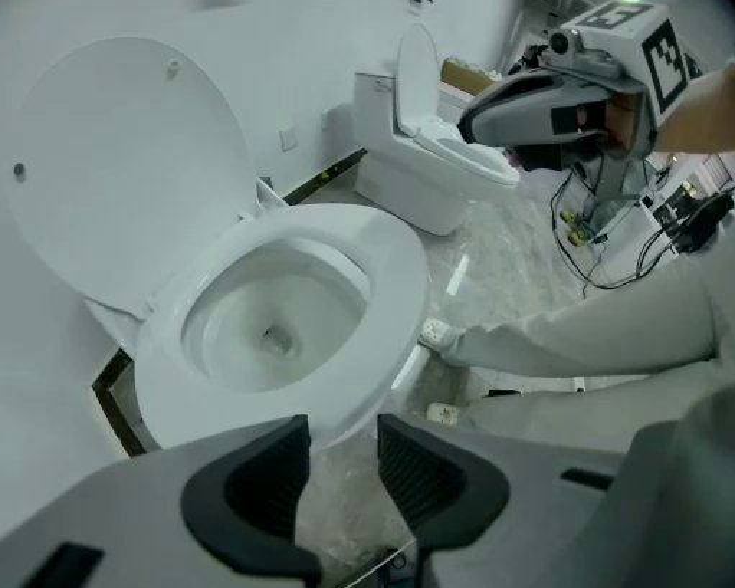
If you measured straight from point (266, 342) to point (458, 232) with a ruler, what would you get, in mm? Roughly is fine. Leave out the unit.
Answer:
1092
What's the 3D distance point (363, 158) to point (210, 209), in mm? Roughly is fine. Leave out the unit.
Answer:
922
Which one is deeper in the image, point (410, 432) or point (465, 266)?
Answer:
point (465, 266)
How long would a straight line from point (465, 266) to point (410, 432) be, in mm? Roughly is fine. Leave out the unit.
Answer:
1084
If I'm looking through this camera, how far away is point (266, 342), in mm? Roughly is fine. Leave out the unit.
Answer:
530
